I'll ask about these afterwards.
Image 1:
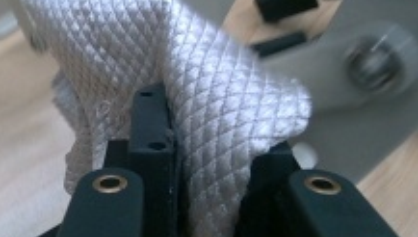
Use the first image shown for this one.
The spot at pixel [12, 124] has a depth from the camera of 21.6 cm.
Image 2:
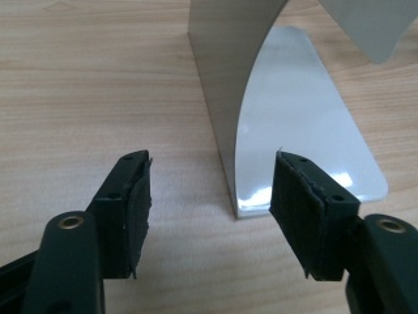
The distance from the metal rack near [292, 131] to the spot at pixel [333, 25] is 11.6 cm.
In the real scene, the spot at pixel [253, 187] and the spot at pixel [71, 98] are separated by 11.0 cm, point to point.
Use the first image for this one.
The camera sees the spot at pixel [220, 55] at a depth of 9.4 cm.
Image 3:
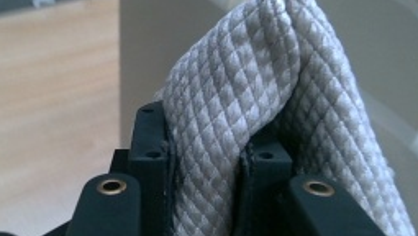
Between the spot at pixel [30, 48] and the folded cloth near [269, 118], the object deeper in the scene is the spot at pixel [30, 48].
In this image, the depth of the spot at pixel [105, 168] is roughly 24.4 cm.
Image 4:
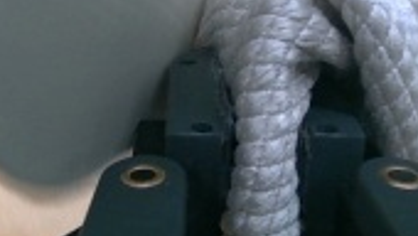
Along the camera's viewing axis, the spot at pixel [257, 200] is 8.1 cm out.
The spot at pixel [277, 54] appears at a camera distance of 8.6 cm.
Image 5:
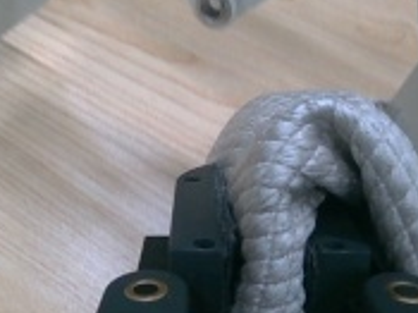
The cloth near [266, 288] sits 7.9 cm from the camera.
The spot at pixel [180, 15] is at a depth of 19.9 cm.
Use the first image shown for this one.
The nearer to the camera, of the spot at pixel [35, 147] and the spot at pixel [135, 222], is the spot at pixel [135, 222].
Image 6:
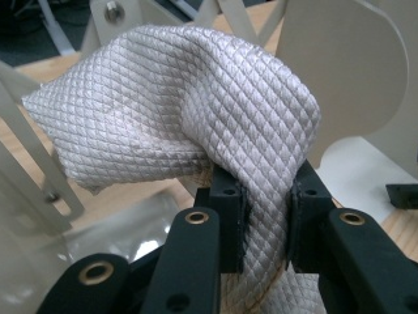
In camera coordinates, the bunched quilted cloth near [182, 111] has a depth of 9.5 cm.
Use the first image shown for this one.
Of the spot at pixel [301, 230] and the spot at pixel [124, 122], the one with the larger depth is the spot at pixel [124, 122].
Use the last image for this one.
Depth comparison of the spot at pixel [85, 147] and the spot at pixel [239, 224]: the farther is the spot at pixel [85, 147].
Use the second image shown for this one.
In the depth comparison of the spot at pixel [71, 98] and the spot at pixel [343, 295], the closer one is the spot at pixel [343, 295].
